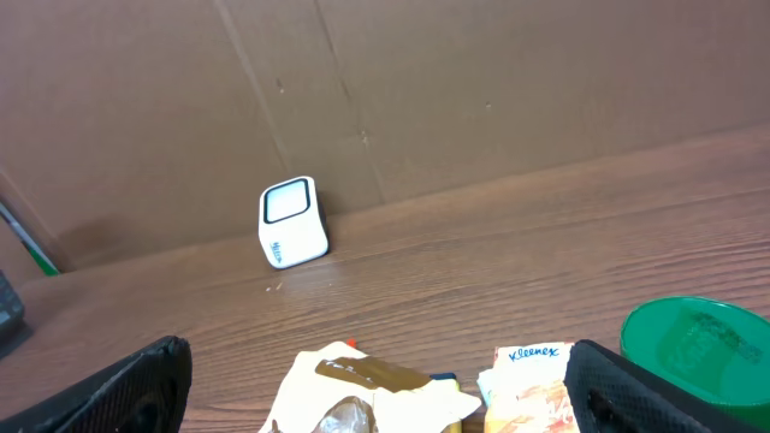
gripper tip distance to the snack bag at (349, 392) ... 19 centimeters
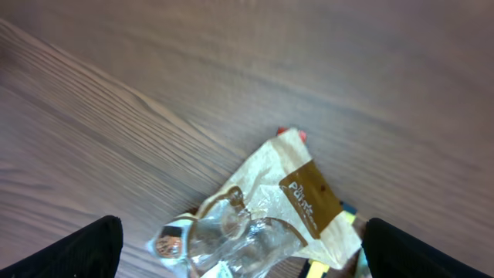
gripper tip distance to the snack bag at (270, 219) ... 19 centimeters
